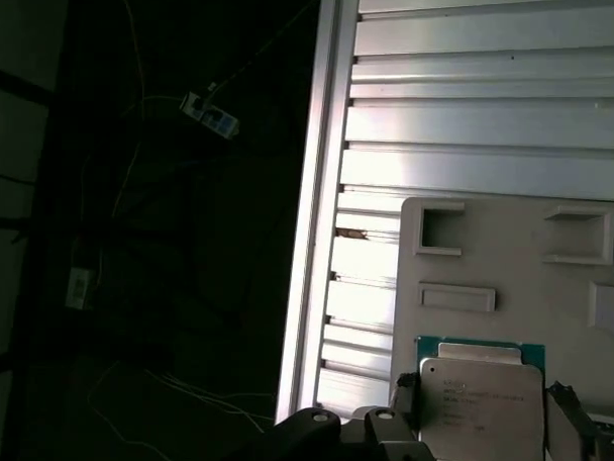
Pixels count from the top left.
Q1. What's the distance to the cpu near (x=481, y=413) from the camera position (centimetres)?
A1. 14.3

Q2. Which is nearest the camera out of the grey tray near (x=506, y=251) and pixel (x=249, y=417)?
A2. grey tray near (x=506, y=251)

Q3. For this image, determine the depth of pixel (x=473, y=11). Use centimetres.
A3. 33.0

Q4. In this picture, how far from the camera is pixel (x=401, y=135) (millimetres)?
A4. 338

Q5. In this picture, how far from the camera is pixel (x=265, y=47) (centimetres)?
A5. 124.0

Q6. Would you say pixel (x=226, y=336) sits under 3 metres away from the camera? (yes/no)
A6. Yes

